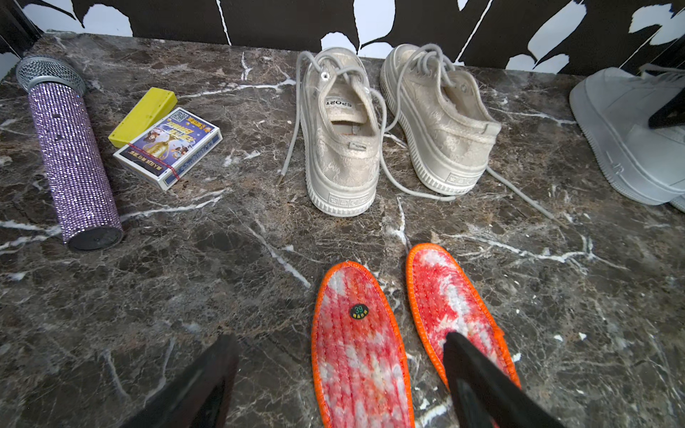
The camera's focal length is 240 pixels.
(1) Which side of the shoe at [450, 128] would you tap to send it toward the middle of the picture, right or left?
Solution: right
(2) Suppose the image were accidentally flipped horizontally. Would the yellow block at [155, 104] then show up to the right or left of the shoe?
Solution: right
(3) A card covers exactly one half of the image, left or right. Which half must it be if the yellow block at [155, 104] is showing?
Solution: right
